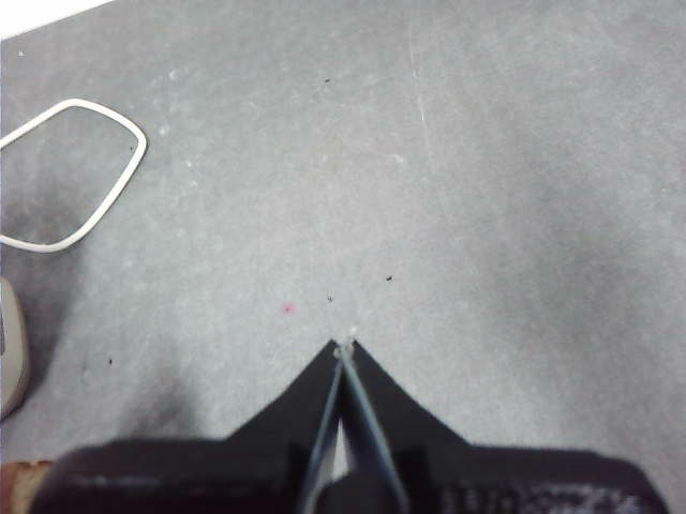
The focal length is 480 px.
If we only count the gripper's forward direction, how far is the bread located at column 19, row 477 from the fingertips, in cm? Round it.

Approx. 11 cm.

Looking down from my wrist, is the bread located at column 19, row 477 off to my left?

Yep

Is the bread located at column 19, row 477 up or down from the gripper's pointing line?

Down.

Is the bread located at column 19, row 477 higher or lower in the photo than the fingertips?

Lower.

